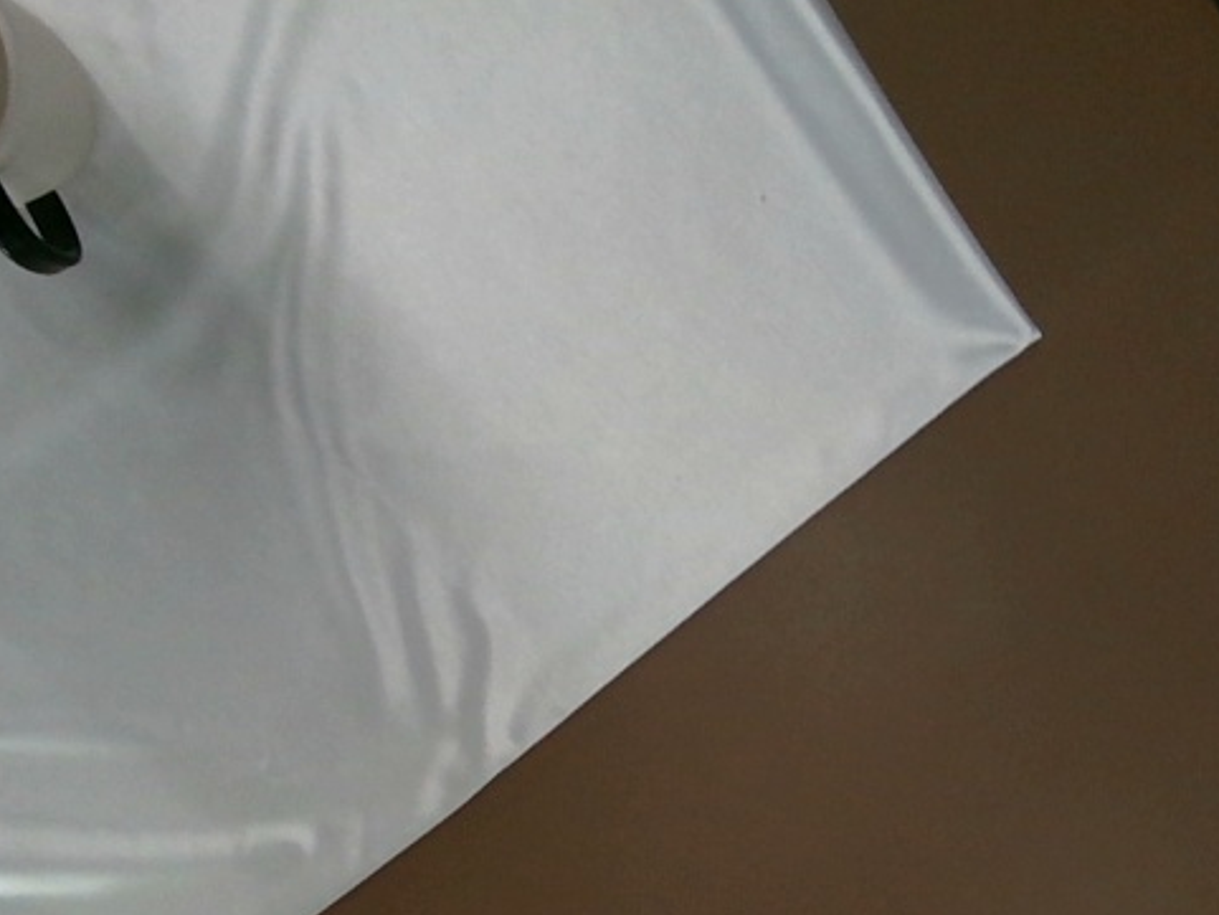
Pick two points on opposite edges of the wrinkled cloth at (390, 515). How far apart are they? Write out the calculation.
True span ≈ 36.7 cm
Endpoints: (94, 151), (557, 721)
Span in the image = √((557 - 94)² + (721 - 151)²) = 734 px
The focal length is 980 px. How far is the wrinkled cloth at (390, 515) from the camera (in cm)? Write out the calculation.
Distance from the camera = focal length · true span / span in the image = 980 · 36.7 / 734 = 49.0 cm
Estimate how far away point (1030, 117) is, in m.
0.506
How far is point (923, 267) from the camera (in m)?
0.517
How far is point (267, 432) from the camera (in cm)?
50.3
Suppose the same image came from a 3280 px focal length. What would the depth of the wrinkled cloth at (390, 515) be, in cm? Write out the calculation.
Distance from the camera = focal length · true span / span in the image = 3280 · 36.7 / 734 = 164.0 cm
